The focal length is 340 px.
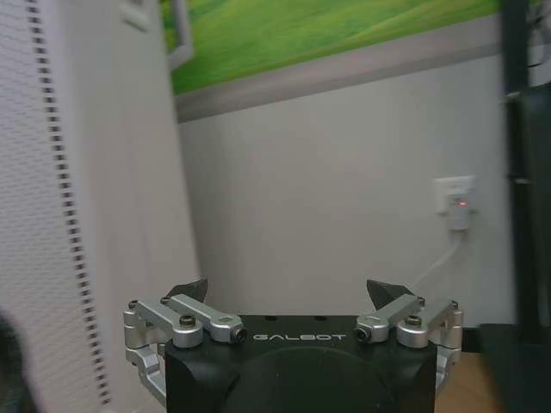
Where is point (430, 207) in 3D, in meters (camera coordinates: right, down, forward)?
(0.381, -0.001, 0.801)

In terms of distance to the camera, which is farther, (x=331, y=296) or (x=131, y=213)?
(x=331, y=296)

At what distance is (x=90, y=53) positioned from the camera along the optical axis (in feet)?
1.637

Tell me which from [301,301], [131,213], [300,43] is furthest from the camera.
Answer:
[301,301]

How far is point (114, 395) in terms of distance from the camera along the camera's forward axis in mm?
510

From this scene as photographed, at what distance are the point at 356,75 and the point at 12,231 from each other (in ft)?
2.524

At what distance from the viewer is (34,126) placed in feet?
1.536

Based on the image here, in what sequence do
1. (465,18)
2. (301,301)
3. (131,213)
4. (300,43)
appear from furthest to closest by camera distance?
1. (301,301)
2. (300,43)
3. (465,18)
4. (131,213)

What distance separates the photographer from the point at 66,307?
0.501 metres

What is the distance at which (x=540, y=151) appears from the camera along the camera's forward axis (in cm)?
56.1

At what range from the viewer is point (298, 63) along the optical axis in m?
0.859

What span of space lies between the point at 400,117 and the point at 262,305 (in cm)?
63.8

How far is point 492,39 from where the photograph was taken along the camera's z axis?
710mm

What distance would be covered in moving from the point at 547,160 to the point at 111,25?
2.480 ft

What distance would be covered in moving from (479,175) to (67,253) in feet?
2.708

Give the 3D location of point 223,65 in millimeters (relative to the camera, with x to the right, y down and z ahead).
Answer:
(-134, -397, 930)

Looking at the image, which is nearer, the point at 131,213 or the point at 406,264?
the point at 131,213

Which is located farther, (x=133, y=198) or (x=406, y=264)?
(x=406, y=264)

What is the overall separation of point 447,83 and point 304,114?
1.104 feet

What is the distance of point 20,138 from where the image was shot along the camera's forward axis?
0.477 metres

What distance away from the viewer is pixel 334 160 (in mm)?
865

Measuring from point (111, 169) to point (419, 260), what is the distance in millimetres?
712

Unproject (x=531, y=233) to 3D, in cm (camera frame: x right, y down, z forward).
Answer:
(50.3, 4.9, 64.4)
